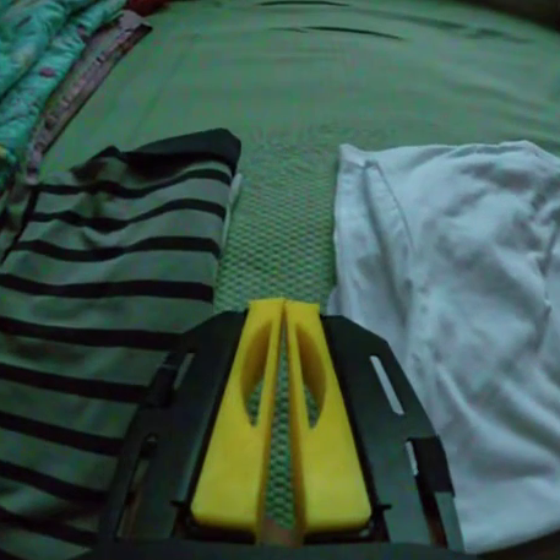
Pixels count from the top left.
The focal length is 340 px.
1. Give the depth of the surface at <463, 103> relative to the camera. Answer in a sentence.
The photo places the surface at <463, 103> at a depth of 388 millimetres.
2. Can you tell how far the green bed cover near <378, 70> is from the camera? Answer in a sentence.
The depth at the green bed cover near <378, 70> is 431 millimetres.
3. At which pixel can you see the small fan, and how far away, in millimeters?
I can't tell, because I don't see any small fan.
